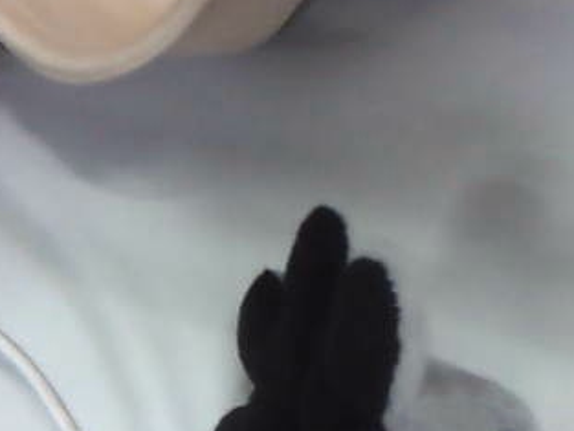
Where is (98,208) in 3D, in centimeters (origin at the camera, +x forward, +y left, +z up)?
(22.0, 4.9, 0.2)

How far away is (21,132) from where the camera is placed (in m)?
0.234

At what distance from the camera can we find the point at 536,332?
178 mm

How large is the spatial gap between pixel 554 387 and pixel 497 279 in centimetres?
2.7

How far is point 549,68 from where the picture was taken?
0.639ft

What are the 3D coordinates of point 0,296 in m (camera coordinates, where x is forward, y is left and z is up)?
(0.221, 0.073, -0.021)

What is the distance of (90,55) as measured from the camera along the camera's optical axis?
0.578 ft

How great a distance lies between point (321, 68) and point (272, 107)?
0.016m

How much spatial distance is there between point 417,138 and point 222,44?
5.1cm

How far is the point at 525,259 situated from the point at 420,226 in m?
0.025

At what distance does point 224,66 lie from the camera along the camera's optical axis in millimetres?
221

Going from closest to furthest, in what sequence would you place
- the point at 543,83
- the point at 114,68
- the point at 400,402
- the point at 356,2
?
1. the point at 400,402
2. the point at 114,68
3. the point at 543,83
4. the point at 356,2

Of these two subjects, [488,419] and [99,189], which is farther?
[99,189]

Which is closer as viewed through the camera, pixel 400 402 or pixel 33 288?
pixel 400 402

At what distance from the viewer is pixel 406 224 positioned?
0.194 m

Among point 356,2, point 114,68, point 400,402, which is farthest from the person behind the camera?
point 356,2

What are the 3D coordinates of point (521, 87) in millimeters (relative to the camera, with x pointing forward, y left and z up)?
(195, -56, 31)

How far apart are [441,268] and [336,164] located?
1.47 inches

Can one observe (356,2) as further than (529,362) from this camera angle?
Yes

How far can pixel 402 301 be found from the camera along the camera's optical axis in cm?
12.7

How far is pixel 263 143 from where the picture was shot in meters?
0.211

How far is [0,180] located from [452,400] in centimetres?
14.7

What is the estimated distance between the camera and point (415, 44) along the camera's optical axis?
20.7 centimetres
